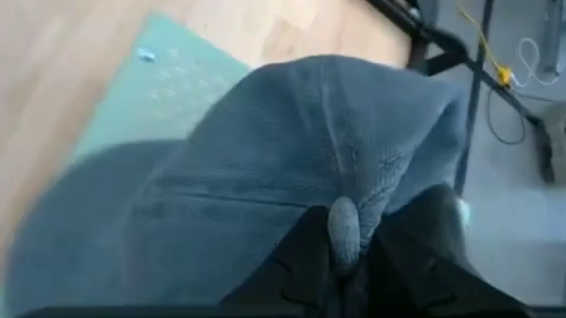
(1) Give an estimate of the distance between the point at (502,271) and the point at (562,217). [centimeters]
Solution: Looks like 76.9cm.
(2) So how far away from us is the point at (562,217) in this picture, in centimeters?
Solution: Close to 244.9cm.
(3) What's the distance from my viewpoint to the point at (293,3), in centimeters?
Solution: It's 51.1cm away.
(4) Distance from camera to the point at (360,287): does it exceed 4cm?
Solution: yes
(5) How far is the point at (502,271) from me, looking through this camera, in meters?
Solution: It's roughly 2.039m from the lens.
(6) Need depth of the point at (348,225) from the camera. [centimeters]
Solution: The camera is 8.7cm from the point at (348,225).
